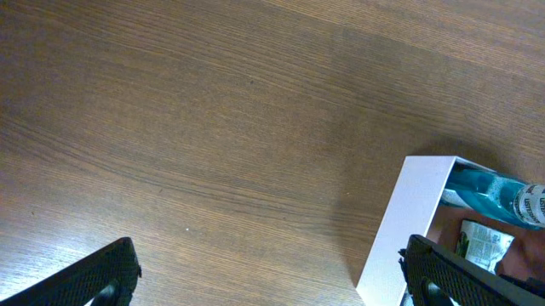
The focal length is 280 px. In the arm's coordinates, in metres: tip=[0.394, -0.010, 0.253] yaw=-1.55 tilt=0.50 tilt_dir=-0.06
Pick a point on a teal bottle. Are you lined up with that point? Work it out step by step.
Teal bottle: pixel (507, 199)
Spot straight below the gripper: (263, 188)
Error right in the picture ≈ 0.198 m
Error up in the picture ≈ 0.003 m
Picture right, in the arm's axes = (cos(yaw), sin(yaw)) = (cos(-1.55), sin(-1.55)) = (0.021, -1.000)
Picture up, in the arm's axes = (-sin(yaw), cos(yaw)) = (1.000, 0.021)
Move = error right × picture right + error up × picture up = 0.198 × (0.021, -1.000) + 0.003 × (1.000, 0.021) = (0.007, -0.198) m
Target = tip + move = (0.394, -0.010) + (0.007, -0.198) = (0.401, -0.208) m
Length of the move = √(0.007² + (-0.198)²) = 0.198 m
Lined up (within 0.02 m)? 0.198 ≥ 0.02, so no
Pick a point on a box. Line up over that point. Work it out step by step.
Box: pixel (410, 213)
Spot straight below the gripper: (263, 188)
Error right in the picture ≈ 0.163 m
Error up in the picture ≈ -0.023 m
Picture right, in the arm's axes = (cos(yaw), sin(yaw)) = (cos(-1.55), sin(-1.55)) = (0.021, -1.000)
Picture up, in the arm's axes = (-sin(yaw), cos(yaw)) = (1.000, 0.021)
Move = error right × picture right + error up × picture up = 0.163 × (0.021, -1.000) + (-0.023) × (1.000, 0.021) = (-0.020, -0.163) m
Target = tip + move = (0.394, -0.010) + (-0.020, -0.163) = (0.374, -0.173) m
Length of the move = √((-0.020)² + (-0.163)²) = 0.164 m
Lined up before moving (within 0.02 m)? 0.164 ≥ 0.02, so no
